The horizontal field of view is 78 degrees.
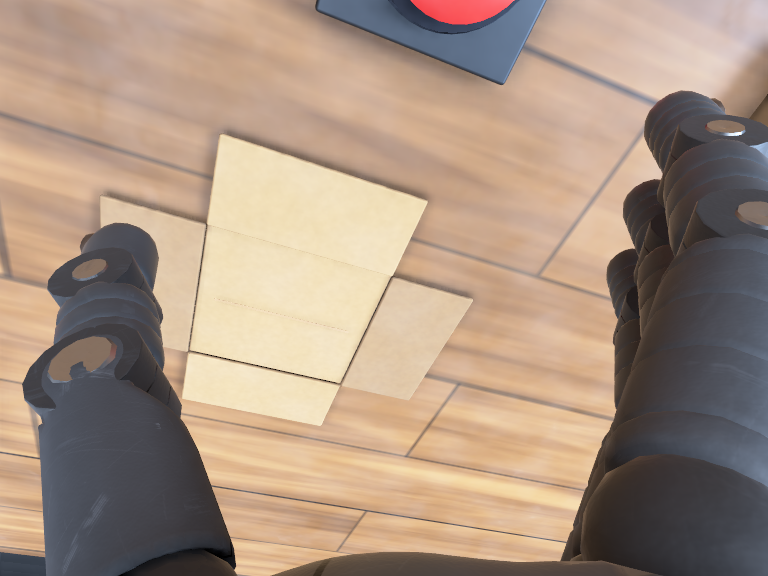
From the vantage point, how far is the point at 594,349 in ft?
1.20

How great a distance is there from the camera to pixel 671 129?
10.3 cm

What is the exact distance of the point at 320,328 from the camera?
1.127 ft

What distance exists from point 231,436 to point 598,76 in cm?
40.2

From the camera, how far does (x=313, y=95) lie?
0.24m

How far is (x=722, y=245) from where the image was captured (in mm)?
65

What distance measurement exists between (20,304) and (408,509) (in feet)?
1.38

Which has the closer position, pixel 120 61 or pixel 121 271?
pixel 121 271

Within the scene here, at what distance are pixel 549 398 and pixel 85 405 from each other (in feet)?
1.26

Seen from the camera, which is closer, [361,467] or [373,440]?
[373,440]

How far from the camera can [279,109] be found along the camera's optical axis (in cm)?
24.5

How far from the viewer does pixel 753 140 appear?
0.09 metres

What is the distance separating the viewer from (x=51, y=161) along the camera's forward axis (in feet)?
0.86

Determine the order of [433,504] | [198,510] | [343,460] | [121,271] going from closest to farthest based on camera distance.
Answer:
[198,510] → [121,271] → [343,460] → [433,504]

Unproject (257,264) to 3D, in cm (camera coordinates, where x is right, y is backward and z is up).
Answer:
(-8.2, -30.6, 1.5)

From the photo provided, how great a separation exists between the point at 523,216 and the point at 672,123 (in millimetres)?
186

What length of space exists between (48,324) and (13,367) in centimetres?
6.8

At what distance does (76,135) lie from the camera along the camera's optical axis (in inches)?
9.96

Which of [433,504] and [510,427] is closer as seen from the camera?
[510,427]

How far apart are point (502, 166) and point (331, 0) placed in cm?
12.3

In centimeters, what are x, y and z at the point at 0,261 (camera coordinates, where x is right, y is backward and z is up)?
(-24.9, -30.6, 1.7)

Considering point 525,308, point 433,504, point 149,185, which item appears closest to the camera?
point 149,185

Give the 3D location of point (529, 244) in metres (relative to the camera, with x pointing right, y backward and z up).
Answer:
(0.093, -0.301, 0.028)
